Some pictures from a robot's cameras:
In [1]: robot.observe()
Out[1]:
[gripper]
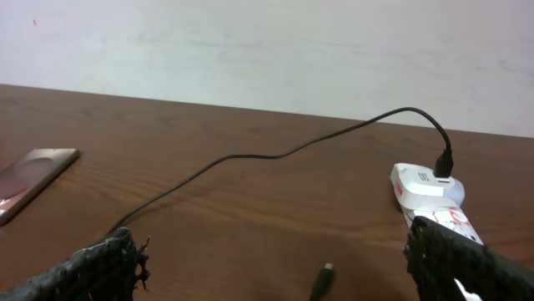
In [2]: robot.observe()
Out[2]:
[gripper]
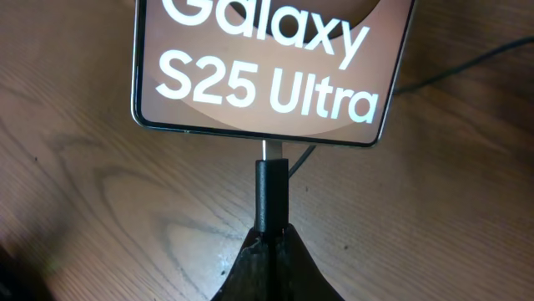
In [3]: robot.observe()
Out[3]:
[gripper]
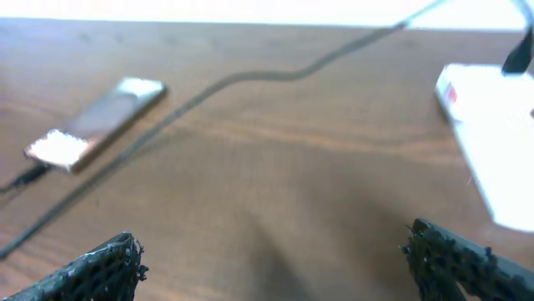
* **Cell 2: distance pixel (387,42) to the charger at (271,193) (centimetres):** 5.6
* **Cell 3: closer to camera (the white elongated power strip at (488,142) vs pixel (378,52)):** white elongated power strip at (488,142)
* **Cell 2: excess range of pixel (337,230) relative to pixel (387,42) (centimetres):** 17.5
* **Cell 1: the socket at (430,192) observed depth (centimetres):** 30.5
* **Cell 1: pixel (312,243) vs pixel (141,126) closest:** pixel (312,243)
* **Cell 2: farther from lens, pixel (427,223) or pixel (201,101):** pixel (427,223)
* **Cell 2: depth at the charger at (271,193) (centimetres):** 8.4
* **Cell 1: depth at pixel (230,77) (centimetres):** 60.3
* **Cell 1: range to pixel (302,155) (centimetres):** 46.4
